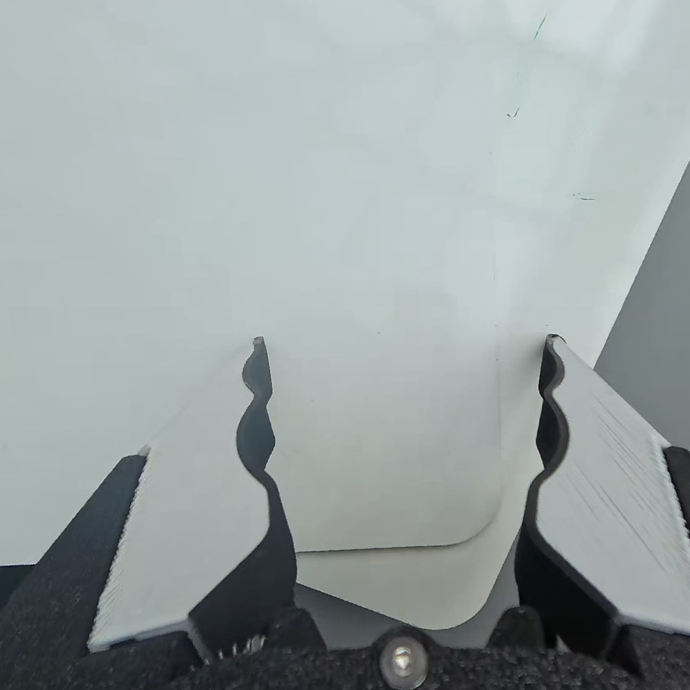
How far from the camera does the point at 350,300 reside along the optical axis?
149 millimetres

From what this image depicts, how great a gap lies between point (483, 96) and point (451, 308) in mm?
66

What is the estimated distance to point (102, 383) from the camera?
16.7cm

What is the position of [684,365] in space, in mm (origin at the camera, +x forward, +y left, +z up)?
(164, -144, -9)

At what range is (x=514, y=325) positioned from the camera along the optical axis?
0.14 meters

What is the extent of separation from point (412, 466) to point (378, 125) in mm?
112

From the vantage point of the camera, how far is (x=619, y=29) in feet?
0.43

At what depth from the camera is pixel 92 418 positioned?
168 millimetres

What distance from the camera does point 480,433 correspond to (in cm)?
14.3

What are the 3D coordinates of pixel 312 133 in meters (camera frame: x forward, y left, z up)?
(0.149, 0.008, 0.066)

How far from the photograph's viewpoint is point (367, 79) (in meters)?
0.14

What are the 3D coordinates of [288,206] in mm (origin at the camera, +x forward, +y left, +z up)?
(152, 16, 44)

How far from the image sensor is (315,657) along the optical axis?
50 millimetres

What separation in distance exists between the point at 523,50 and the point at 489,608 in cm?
21.8

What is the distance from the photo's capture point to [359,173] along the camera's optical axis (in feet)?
0.48
